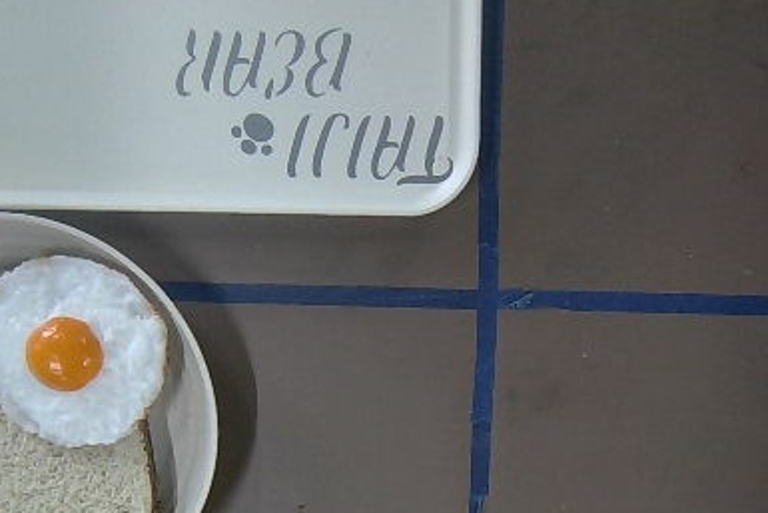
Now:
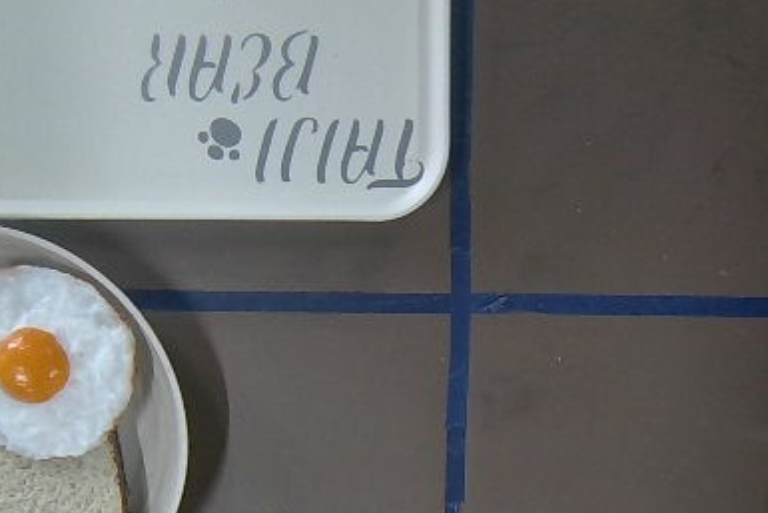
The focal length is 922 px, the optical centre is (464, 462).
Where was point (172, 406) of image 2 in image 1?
[202, 396]
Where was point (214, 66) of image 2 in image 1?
[248, 62]
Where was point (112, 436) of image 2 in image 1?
[143, 424]
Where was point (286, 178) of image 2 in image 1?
[317, 173]
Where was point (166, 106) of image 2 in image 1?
[200, 101]
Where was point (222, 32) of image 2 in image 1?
[256, 29]
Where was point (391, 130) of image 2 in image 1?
[422, 127]
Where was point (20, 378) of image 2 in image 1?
[55, 366]
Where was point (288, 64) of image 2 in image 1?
[321, 61]
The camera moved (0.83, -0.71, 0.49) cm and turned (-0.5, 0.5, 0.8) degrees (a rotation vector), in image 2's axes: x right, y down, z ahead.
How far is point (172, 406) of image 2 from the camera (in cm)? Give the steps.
Same point in image 1: (202, 396)
Lens distortion: small
Corrected for the turn = (202, 396) rotated by (0.5, -0.5, -0.8) degrees = (192, 391)
Parallax in x = 192 - 172 = 20 px
Pixels from centre = 192 - 464 = -272 px
Depth = (focal length · move right - pixels from centre · move ahead) / parallax = (922 · 0.83 - (-272) · 0.49) / 20 = (765.26 - (-133.28)) / 20 = 898.54 / 20 = 44.9 cm
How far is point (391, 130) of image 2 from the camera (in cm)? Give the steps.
Same point in image 1: (422, 127)
Lens distortion: small
Corrected for the turn = (422, 127) rotated by (0.5, -0.5, -0.8) degrees = (409, 118)
Parallax in x = 409 - 391 = 18 px
Pixels from centre = 409 - 464 = -55 px
Depth = (focal length · move right - pixels from centre · move ahead) / parallax = (922 · 0.83 - (-55) · 0.49) / 18 = (765.26 - (-26.95)) / 18 = 792.21 / 18 = 44.0 cm
